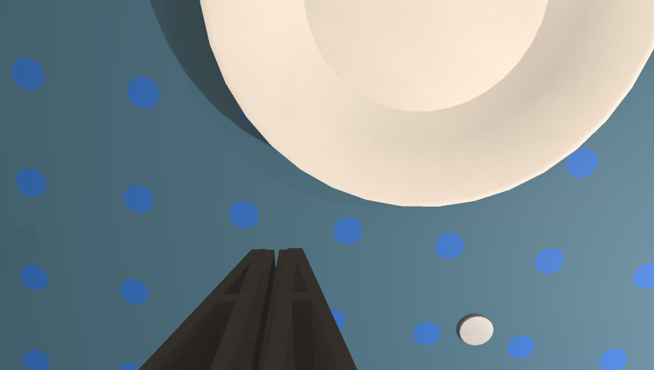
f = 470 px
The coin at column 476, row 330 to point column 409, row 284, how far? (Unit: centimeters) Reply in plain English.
~5.0 cm
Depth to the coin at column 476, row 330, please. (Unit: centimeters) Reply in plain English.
Roughly 27.7 cm from the viewpoint.
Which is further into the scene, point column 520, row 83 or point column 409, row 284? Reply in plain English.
Point column 409, row 284 is further.
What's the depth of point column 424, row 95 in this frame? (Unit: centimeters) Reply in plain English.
Somewhere near 23.5 cm.
